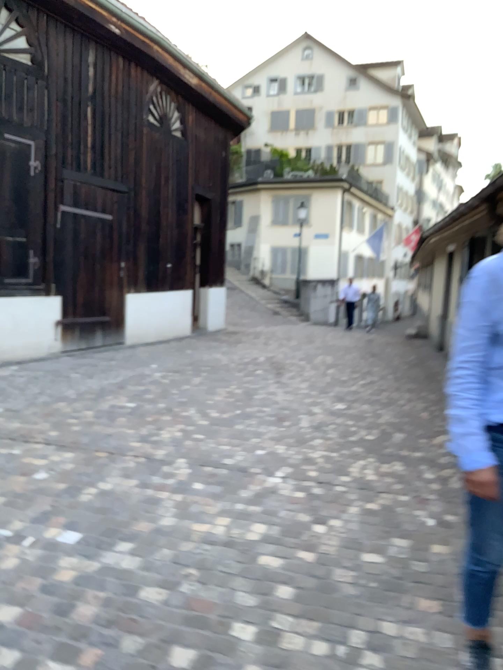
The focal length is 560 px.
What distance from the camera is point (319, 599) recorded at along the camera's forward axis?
2.26 m

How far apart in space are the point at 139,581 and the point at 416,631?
3.65ft

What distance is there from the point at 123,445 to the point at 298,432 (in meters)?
1.39

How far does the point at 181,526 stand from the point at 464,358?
181cm

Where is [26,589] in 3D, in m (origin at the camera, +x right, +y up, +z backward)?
(-0.90, -1.05, -2.27)

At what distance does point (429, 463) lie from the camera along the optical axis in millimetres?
3869

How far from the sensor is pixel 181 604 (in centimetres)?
220

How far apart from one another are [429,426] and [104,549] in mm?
3103

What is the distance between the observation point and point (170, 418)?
15.8 ft

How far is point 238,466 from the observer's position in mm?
3732

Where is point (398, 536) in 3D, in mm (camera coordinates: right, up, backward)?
(732, -1036, -2797)

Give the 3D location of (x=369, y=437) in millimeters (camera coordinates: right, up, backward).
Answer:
(935, -861, -4434)

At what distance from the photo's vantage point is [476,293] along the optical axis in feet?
5.33

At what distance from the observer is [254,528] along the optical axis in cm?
284

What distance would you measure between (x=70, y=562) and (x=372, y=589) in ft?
4.27

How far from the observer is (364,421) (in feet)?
16.0

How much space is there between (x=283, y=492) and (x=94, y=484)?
1.12 m

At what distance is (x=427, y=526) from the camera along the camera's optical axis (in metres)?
2.92
